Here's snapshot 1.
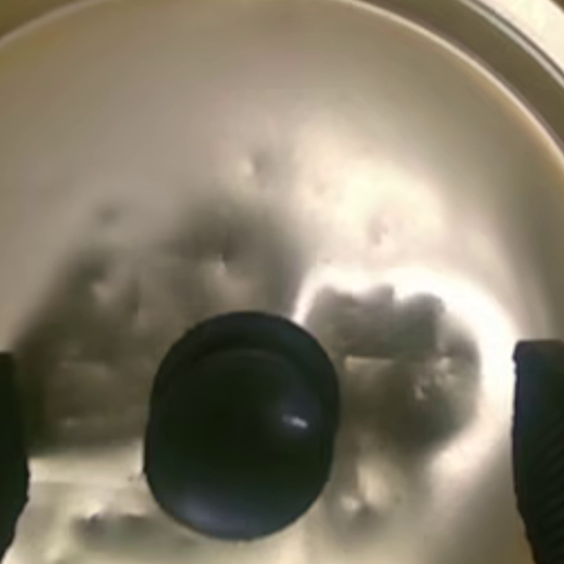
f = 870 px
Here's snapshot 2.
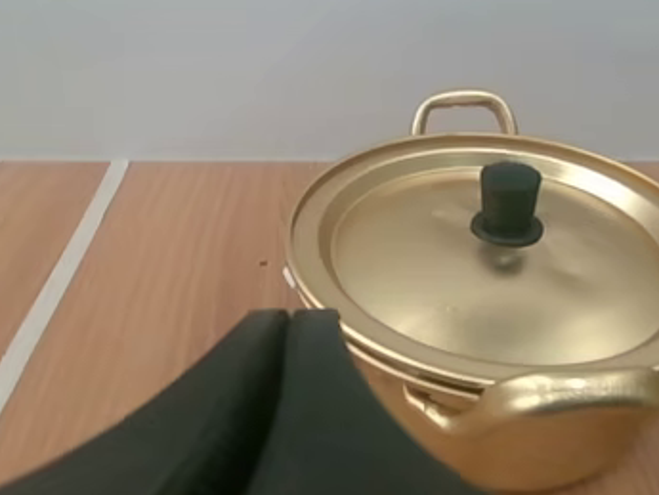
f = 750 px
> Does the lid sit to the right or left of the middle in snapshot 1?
Left.
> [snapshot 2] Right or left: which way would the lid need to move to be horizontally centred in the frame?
Left.
